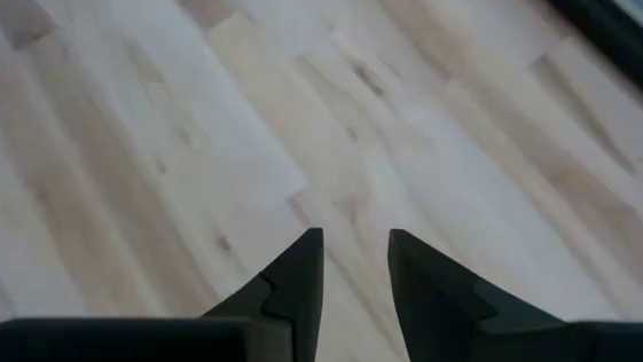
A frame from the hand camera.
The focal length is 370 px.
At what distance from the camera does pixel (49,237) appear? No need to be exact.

27cm.

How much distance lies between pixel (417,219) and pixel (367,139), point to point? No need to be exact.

7cm.

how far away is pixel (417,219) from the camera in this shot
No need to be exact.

25cm.

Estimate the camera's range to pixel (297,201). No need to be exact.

26cm.

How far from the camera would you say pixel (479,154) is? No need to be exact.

26cm.

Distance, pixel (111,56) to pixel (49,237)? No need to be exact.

15cm.

